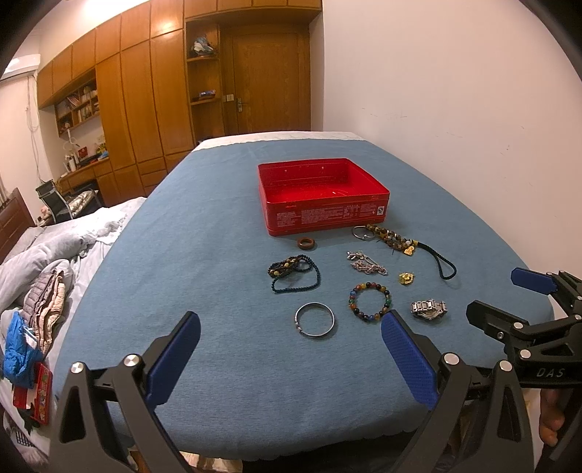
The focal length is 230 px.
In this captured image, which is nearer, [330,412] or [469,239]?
[330,412]

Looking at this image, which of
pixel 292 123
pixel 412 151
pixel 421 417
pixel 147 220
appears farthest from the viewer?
pixel 292 123

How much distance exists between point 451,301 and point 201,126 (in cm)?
261.9

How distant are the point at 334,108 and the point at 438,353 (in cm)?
205.6

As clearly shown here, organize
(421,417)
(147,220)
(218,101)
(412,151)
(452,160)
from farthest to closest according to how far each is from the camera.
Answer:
(218,101) > (412,151) > (452,160) > (147,220) > (421,417)

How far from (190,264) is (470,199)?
0.819 meters

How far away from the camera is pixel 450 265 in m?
0.329

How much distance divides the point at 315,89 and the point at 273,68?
0.581 metres

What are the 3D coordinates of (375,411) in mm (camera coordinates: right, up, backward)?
(88, -179, -167)

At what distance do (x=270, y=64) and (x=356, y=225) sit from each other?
265.2 centimetres

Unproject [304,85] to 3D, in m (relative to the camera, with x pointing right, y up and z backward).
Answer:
(0.163, 1.867, -2.317)

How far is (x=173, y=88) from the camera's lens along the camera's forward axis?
1613 mm

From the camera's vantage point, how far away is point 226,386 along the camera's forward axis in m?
0.196

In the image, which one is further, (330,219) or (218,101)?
(218,101)

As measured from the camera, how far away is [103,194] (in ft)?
6.667

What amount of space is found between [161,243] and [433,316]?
490mm

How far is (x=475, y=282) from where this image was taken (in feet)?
0.960

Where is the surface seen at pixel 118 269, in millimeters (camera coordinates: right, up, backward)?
(-339, -60, -343)

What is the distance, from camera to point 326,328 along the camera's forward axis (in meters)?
0.254

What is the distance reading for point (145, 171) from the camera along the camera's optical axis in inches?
80.62

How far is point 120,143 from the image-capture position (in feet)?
5.829

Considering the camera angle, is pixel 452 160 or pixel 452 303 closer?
pixel 452 303

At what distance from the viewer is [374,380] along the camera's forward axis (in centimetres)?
19.5
